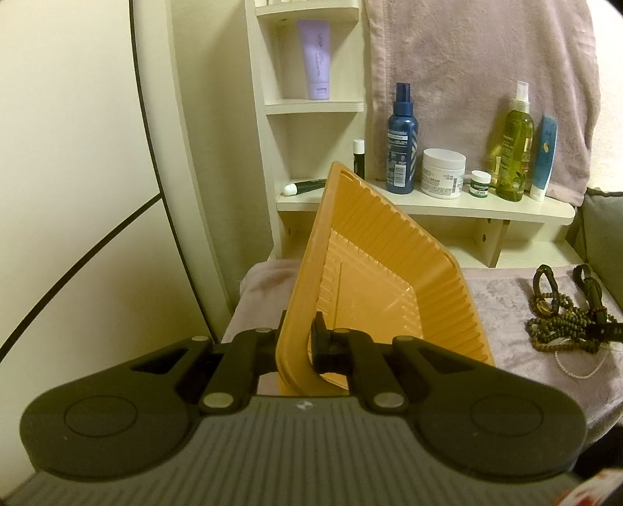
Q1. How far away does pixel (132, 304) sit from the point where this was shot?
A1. 38.9 centimeters.

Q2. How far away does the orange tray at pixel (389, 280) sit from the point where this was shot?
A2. 34.5 centimeters.

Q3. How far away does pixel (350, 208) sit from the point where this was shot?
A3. 32.3 centimeters.

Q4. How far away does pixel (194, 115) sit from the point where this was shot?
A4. 40.2 centimeters.

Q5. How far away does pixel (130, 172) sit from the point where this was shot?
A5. 36.7 centimeters.

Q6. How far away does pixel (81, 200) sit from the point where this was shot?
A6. 28.6 centimeters.

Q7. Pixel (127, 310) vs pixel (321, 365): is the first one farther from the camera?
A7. yes

